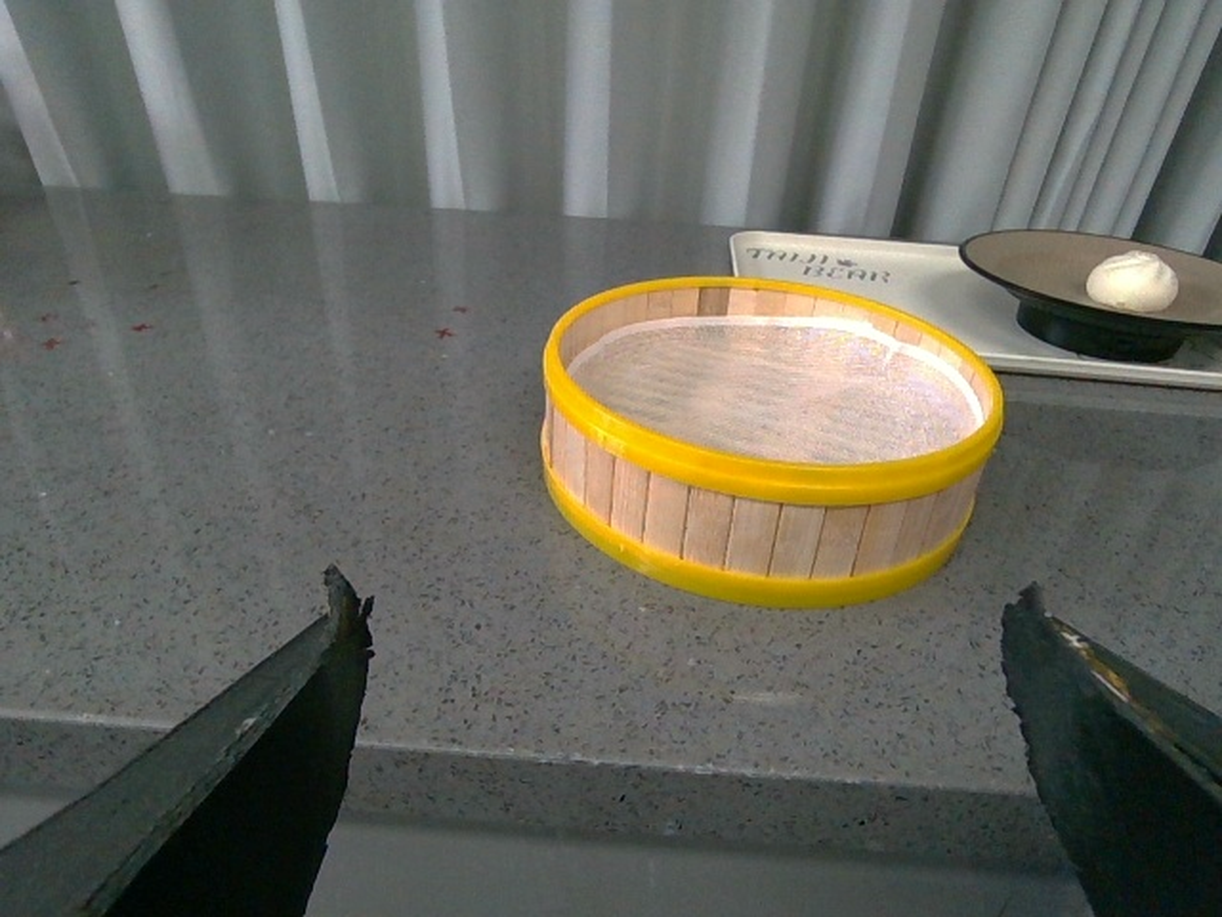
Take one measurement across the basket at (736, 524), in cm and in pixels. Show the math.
Real size: about 18.6 cm
Edges: (547, 406), (978, 478)
Size in pixels = sqrt((978 - 547)^2 + (478 - 406)^2) = 437 px
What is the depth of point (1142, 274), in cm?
51.9
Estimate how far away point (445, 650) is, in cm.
28.7
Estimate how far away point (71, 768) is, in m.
0.26
